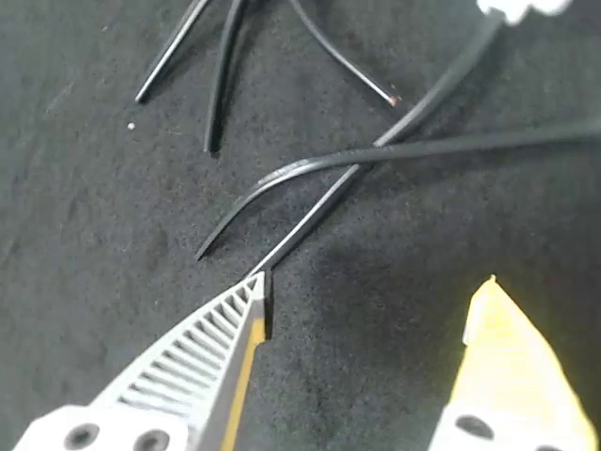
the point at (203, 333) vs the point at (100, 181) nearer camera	the point at (203, 333)
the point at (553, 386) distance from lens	83 millimetres
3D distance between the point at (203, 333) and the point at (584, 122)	114 millimetres
